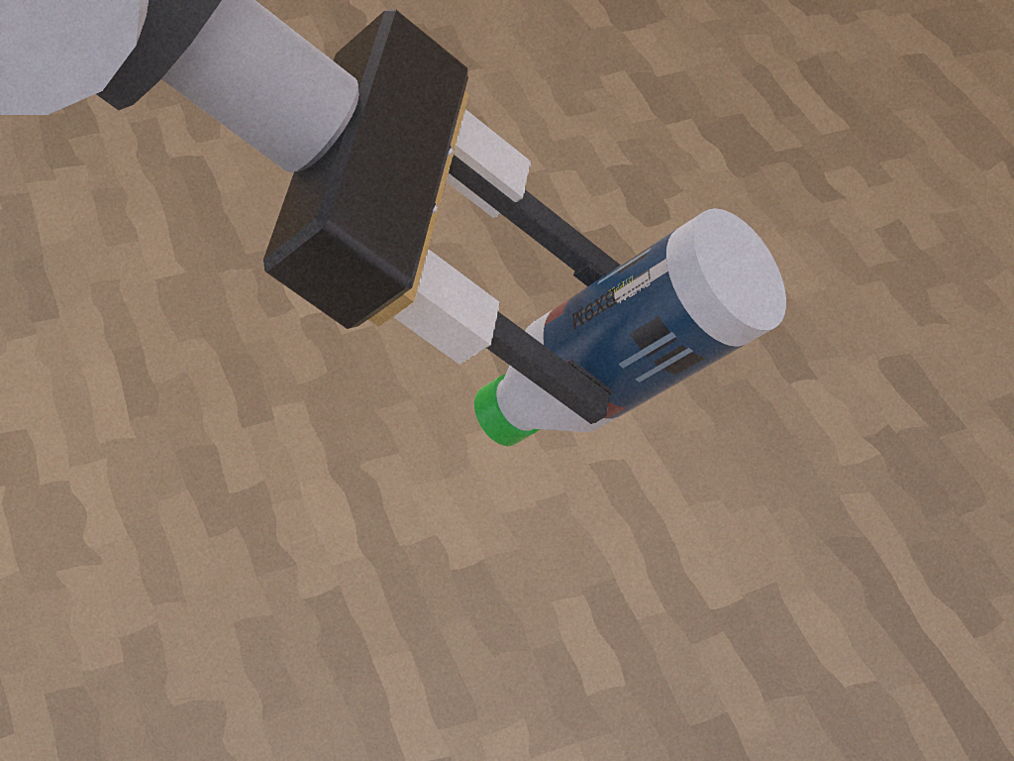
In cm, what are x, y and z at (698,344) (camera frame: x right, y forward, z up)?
(7.6, 69.1, 1.4)

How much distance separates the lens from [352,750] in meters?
1.97

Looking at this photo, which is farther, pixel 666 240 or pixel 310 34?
pixel 310 34

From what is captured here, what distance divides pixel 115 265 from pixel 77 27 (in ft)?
6.73

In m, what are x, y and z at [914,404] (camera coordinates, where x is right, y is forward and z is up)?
(0.555, 2.363, -0.033)

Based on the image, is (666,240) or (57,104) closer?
(57,104)

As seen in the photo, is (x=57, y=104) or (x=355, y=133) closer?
(x=57, y=104)

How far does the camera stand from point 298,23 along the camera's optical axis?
120.53 inches

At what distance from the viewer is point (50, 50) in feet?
1.93

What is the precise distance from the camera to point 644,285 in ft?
2.28

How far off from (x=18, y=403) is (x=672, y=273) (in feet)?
6.04

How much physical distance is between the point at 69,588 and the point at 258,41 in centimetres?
161.3

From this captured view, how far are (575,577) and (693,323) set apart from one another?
148.6 cm

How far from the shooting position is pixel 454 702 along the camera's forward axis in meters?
2.01

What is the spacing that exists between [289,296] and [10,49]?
1.95 meters

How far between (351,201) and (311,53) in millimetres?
62

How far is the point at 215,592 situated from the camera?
213.2 centimetres

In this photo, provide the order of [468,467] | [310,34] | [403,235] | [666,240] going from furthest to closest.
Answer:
1. [310,34]
2. [468,467]
3. [666,240]
4. [403,235]

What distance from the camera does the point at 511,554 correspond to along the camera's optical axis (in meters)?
2.17

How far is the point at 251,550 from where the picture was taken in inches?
85.84

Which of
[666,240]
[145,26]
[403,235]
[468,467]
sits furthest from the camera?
[468,467]

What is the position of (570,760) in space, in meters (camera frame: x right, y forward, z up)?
(0.072, 1.954, -0.428)

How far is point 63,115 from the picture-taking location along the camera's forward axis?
2.86 meters
